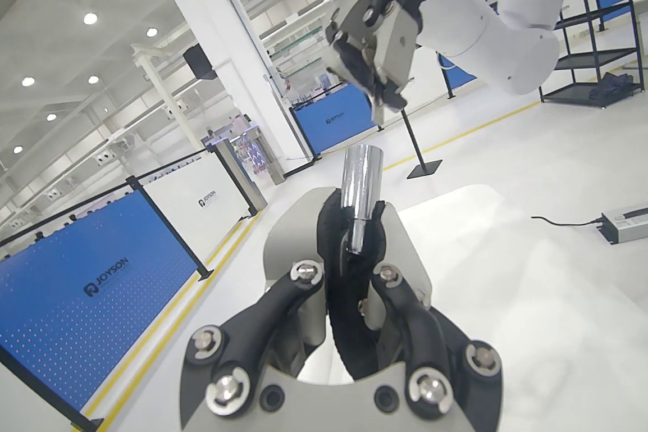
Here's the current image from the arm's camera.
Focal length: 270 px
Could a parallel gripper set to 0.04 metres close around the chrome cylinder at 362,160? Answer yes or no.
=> yes
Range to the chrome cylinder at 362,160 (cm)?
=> 12.7 centimetres
